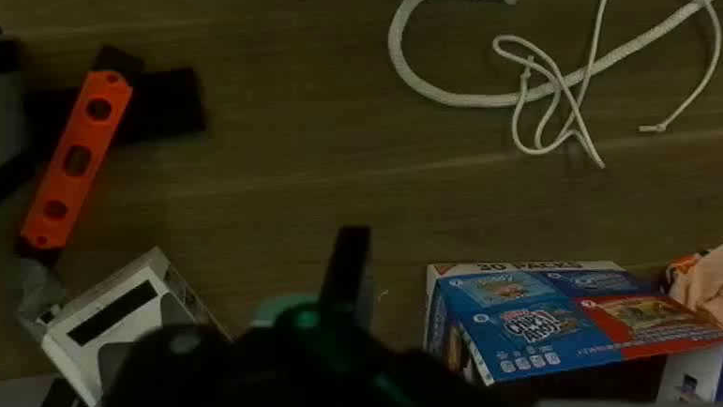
1. In three-dimensional space, how far apart are the point at (504, 46) and the blue open-topped snack box located at (548, 328)? Use a full sentence.
The distance of the point at (504, 46) from the blue open-topped snack box located at (548, 328) is about 12.0 inches.
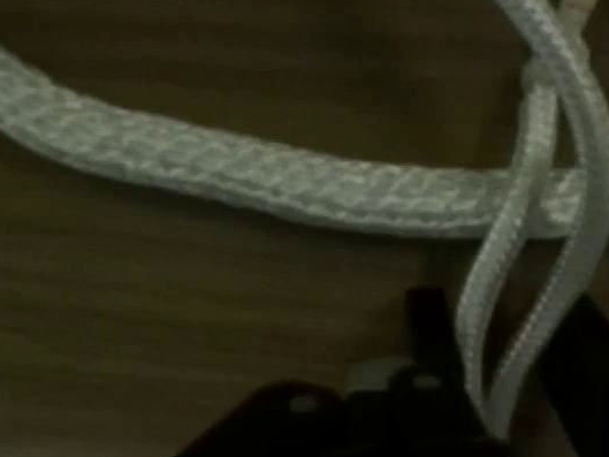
2. In three-dimensional space, how far apart are the point at (313, 394) and the point at (174, 36)? Use a full sentence.
The distance of the point at (313, 394) from the point at (174, 36) is about 3.2 inches.
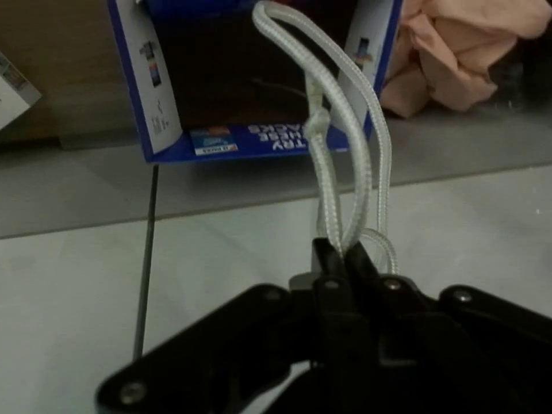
3. In three-dimensional space, how far apart are the point at (303, 203) and the point at (226, 133)? Use a full sentence.
The distance of the point at (303, 203) from the point at (226, 133) is about 4.5 inches.
